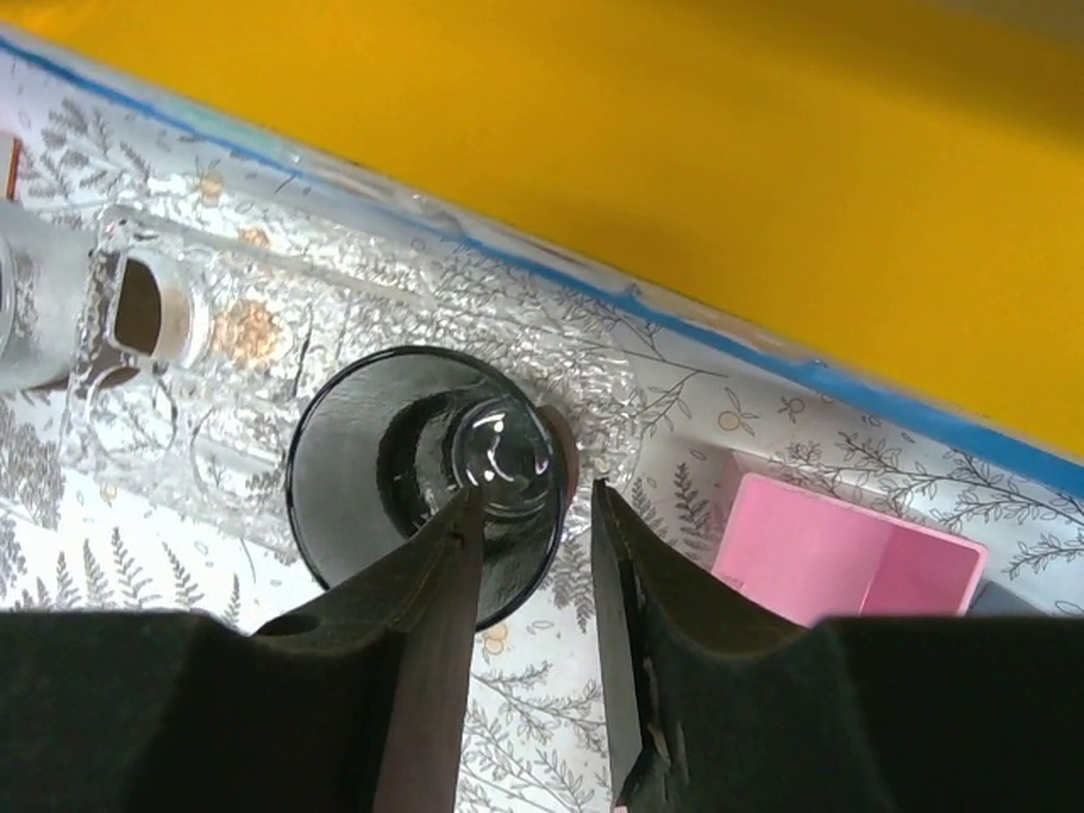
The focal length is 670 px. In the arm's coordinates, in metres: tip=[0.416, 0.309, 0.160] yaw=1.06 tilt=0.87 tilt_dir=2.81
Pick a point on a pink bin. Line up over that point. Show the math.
Pink bin: pixel (807, 554)
Where the gripper would land: (606, 451)
Error right in the image ≈ 0.082 m
Error up in the image ≈ -0.040 m
Image right, in the arm's axes = (cos(yaw), sin(yaw)) = (cos(1.06), sin(1.06)) = (0.489, 0.872)
Image up, in the arm's axes = (-sin(yaw), cos(yaw)) = (-0.872, 0.489)
Move = error right * image right + error up * image up = 0.082 * (0.489, 0.872) + (-0.040) * (-0.872, 0.489) = (0.075, 0.052) m
Target = tip + move = (0.416, 0.309) + (0.075, 0.052) = (0.491, 0.361) m
Length of the move = sqrt(0.075^2 + 0.052^2) = 0.091 m
Lined up before moving (within 0.02 m)? 0.091 >= 0.02, so no
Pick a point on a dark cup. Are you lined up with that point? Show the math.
Dark cup: pixel (412, 424)
Where the gripper would land: (606, 451)
Error right in the image ≈ -0.065 m
Error up in the image ≈ 0.013 m
Image right, in the arm's axes = (cos(yaw), sin(yaw)) = (cos(1.06), sin(1.06)) = (0.489, 0.872)
Image up, in the arm's axes = (-sin(yaw), cos(yaw)) = (-0.872, 0.489)
Move = error right * image right + error up * image up = -0.065 * (0.489, 0.872) + 0.013 * (-0.872, 0.489) = (-0.043, -0.050) m
Target = tip + move = (0.416, 0.309) + (-0.043, -0.050) = (0.373, 0.259) m
Length of the move = sqrt((-0.043)^2 + (-0.050)^2) = 0.066 m
Lined up (within 0.02 m)? 0.066 >= 0.02, so no
